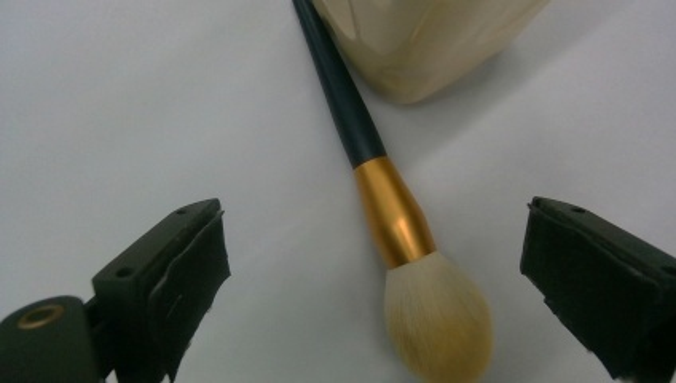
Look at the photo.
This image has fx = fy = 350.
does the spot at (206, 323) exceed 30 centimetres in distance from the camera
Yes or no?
No

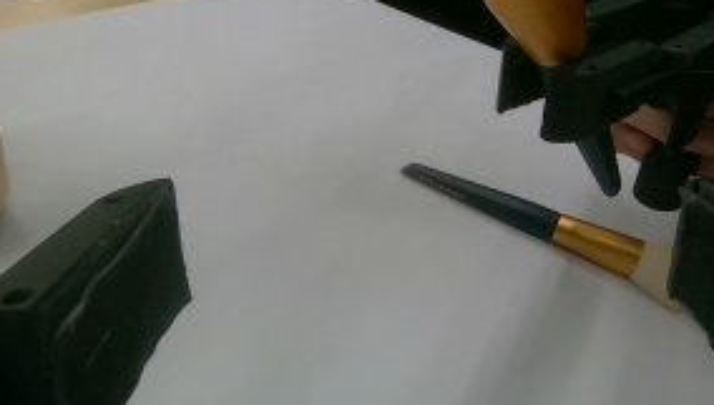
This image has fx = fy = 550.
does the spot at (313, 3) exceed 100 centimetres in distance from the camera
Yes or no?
No

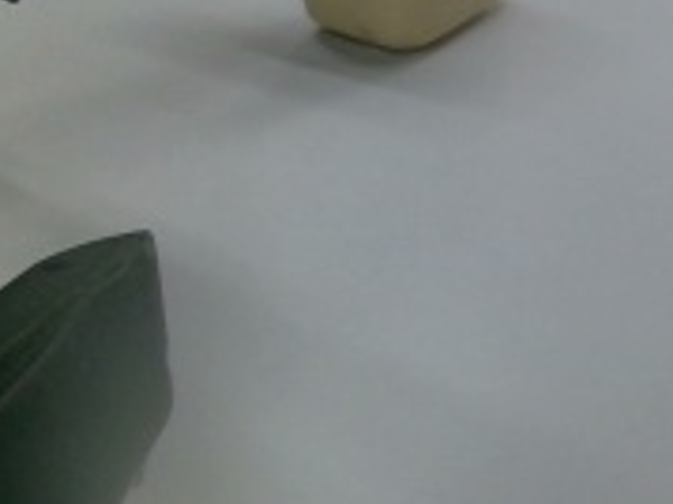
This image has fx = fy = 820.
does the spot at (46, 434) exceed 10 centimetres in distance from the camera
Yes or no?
No

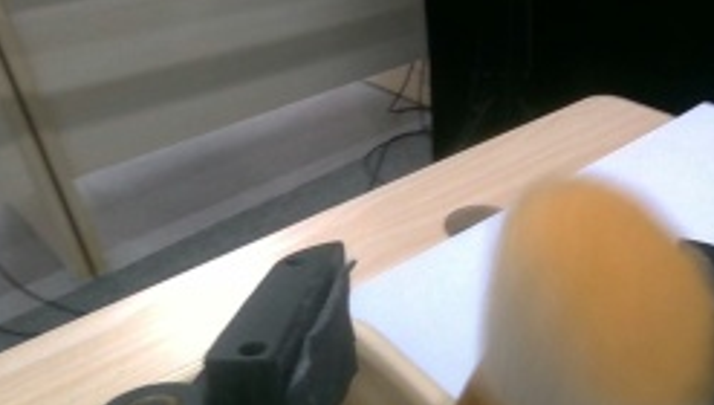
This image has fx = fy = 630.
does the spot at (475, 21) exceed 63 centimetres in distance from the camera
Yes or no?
Yes

